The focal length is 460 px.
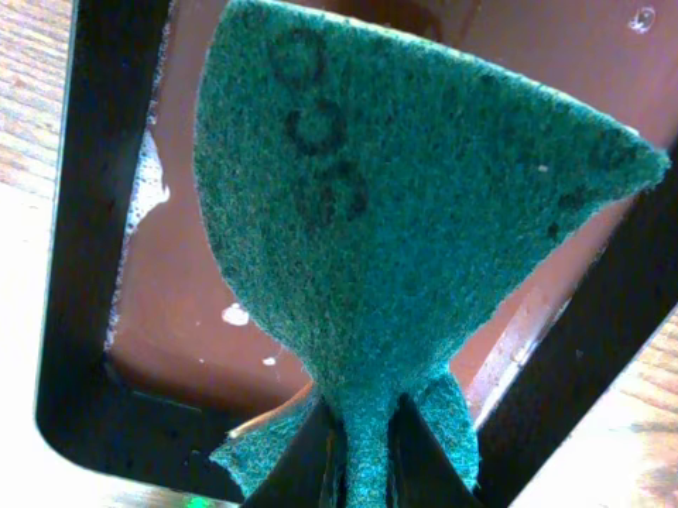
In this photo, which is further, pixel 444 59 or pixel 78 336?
pixel 78 336

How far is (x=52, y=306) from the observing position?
151mm

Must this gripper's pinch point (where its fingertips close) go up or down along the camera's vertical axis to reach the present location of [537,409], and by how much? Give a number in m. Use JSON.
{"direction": "down", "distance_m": 0.031}

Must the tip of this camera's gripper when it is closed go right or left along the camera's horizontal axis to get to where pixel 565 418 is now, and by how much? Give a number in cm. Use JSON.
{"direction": "right", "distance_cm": 8.3}

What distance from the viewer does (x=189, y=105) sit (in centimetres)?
15.4

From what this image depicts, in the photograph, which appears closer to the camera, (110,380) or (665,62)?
(665,62)

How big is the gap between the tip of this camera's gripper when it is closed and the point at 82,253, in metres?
0.112

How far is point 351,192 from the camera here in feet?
0.226

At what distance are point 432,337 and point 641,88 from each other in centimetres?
13.3

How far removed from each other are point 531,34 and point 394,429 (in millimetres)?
130

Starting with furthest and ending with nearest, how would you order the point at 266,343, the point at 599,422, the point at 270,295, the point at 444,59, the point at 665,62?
the point at 599,422, the point at 266,343, the point at 665,62, the point at 270,295, the point at 444,59

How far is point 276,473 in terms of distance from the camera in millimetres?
62

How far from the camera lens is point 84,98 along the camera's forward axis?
0.126 m

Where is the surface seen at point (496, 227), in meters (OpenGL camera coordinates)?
(0.024, 0.004, -0.068)

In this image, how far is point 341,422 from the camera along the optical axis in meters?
0.081

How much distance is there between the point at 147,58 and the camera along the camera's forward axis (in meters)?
0.143

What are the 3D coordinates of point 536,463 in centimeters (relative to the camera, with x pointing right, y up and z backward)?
(7.9, -8.4, -17.8)

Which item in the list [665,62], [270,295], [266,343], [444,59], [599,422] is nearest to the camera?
[444,59]

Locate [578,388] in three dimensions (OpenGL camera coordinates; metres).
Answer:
(0.091, -0.051, -0.168)

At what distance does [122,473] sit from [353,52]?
18.5cm

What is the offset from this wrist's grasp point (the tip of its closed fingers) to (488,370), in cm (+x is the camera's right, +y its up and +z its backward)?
(6.3, -1.8, -10.7)

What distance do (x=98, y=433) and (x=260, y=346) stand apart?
0.072 meters

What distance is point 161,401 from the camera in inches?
8.28

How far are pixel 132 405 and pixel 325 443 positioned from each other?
164mm

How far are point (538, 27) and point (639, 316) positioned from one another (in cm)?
10.2

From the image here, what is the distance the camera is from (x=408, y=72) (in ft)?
0.205

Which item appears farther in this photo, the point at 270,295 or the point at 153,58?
the point at 153,58
